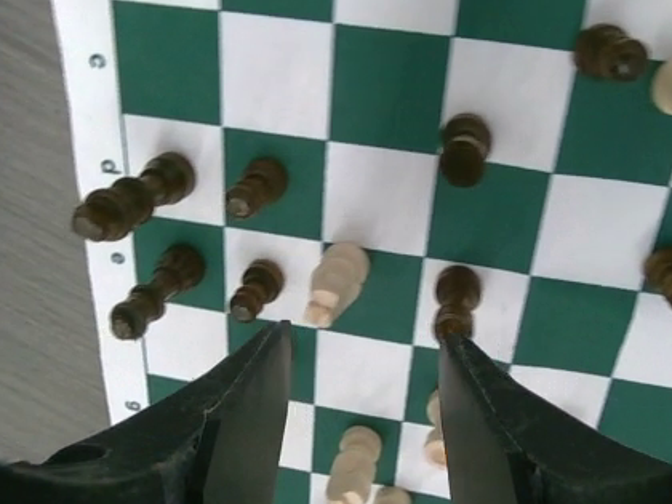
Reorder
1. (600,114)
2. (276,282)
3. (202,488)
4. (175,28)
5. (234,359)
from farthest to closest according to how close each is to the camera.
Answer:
(276,282) > (175,28) > (600,114) > (234,359) > (202,488)

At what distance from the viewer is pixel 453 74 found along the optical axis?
0.628 feet

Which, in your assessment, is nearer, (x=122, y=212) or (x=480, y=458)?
(x=480, y=458)

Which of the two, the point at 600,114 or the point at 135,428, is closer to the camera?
the point at 135,428

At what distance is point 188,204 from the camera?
9.09 inches

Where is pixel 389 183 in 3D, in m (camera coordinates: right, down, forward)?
(0.018, -0.023, 0.210)

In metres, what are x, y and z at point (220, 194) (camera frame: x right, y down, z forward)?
(-0.041, -0.020, 0.226)

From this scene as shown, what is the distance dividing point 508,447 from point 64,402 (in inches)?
10.30

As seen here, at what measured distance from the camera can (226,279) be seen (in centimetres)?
24.1

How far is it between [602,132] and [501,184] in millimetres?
34

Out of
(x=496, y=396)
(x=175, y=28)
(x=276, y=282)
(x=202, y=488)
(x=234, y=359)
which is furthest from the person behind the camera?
(x=276, y=282)

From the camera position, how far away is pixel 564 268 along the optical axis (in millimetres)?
208

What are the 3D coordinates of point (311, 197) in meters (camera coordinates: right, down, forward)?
(-0.008, -0.019, 0.219)

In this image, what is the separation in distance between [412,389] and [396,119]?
0.345 feet

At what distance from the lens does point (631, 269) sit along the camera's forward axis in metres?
0.203

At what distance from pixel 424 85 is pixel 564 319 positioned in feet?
0.309

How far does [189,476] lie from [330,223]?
15.5 cm

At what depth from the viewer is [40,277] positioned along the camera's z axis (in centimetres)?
26.3

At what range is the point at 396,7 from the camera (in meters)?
0.188

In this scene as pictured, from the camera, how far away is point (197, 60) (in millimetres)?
209

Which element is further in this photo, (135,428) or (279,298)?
(279,298)

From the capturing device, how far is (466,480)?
3.93 inches

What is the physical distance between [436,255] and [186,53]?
0.107 m
